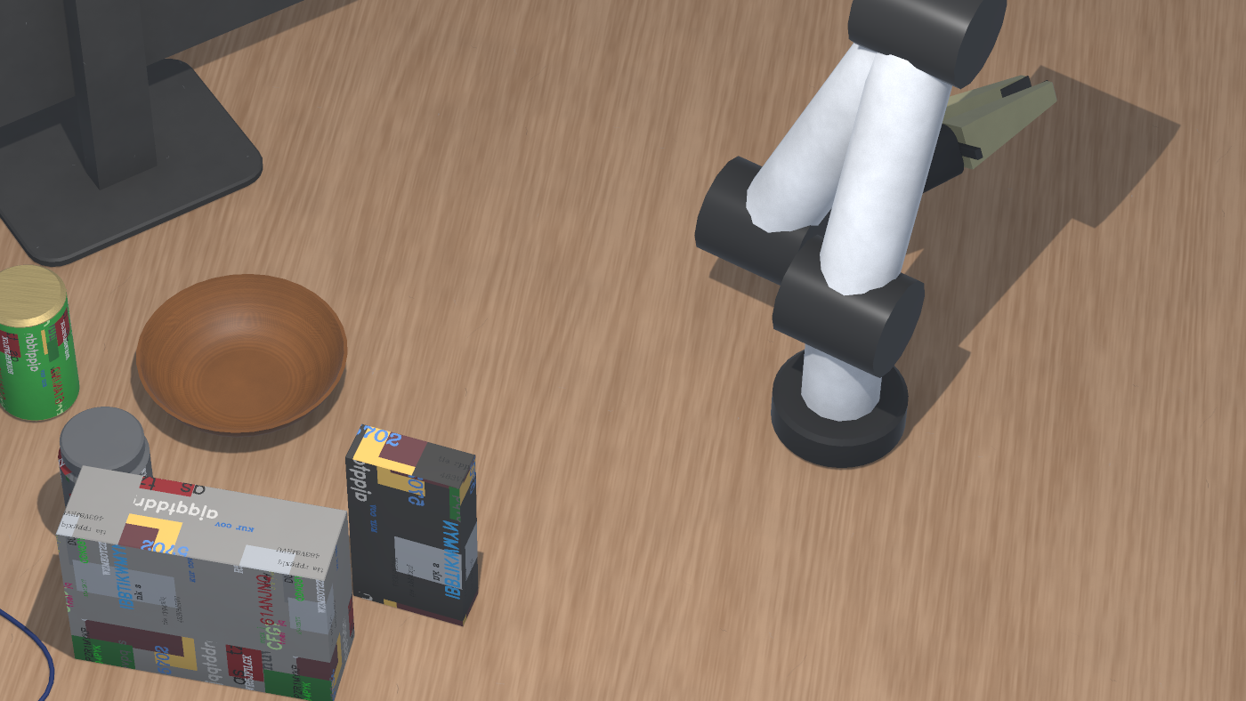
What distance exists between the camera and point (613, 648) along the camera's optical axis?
9.466 ft

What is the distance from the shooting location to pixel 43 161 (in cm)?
320.0

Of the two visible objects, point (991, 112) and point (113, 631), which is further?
point (991, 112)

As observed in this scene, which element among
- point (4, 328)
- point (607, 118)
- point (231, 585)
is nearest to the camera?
point (231, 585)

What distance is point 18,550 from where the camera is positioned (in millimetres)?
2938

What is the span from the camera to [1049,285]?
3140 mm

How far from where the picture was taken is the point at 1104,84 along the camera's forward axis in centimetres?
329.8

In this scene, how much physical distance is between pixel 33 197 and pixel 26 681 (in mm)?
497

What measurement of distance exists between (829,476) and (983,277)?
257 millimetres

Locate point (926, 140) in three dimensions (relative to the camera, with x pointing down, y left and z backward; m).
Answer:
(-0.158, -0.228, -2.833)

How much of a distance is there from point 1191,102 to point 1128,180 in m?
0.11

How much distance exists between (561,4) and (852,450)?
1.915 ft

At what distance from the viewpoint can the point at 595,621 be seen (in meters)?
2.90

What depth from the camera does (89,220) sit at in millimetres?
3157

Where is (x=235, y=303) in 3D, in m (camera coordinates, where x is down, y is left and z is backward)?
(-0.038, 0.317, -3.081)

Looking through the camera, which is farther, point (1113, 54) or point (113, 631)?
point (1113, 54)

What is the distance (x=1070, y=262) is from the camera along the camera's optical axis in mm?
3157

